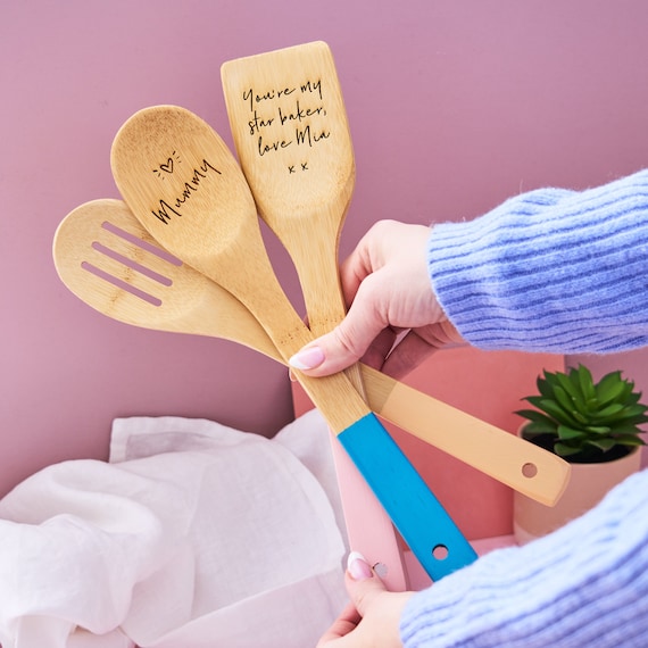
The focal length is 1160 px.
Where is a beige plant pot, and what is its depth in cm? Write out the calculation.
Pixel: (572, 497)
Opposite edges: (513, 532), (640, 455)
Size in pixels = sqrt((640 - 513)**2 + (532 - 455)**2) = 149 px
Actual size ~ 9.2 cm
Depth = focal length * actual size / size in pixels = 1160 * 9.2 / 149 = 71.6 cm
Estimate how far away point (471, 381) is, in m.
0.76
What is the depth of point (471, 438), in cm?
57.4
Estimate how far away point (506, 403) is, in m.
0.77
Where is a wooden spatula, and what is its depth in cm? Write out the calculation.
Pixel: (216, 313)
Opposite edges: (57, 231), (562, 486)
Size in pixels = sqrt((562 - 57)**2 + (486 - 231)**2) = 566 px
Actual size ~ 28.3 cm
Depth = focal length * actual size / size in pixels = 1160 * 28.3 / 566 = 58.0 cm
